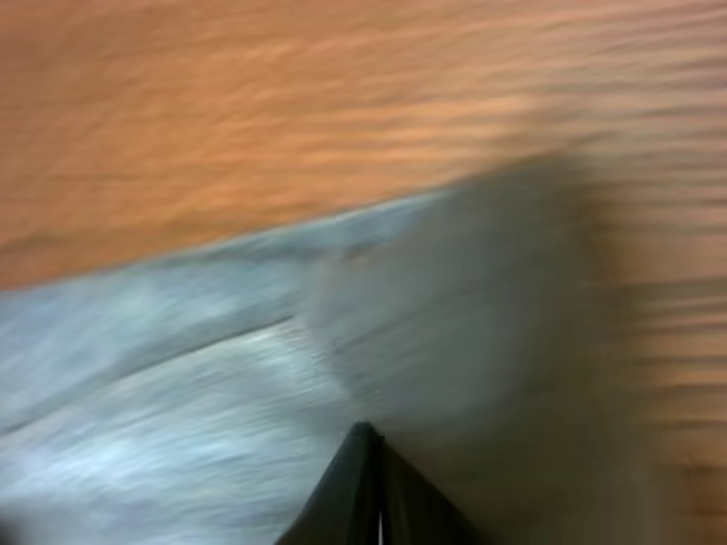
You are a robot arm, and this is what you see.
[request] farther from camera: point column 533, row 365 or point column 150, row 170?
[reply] point column 150, row 170
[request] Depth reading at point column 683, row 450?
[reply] ~11.6 cm
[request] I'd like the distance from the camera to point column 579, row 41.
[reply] ~11.5 cm
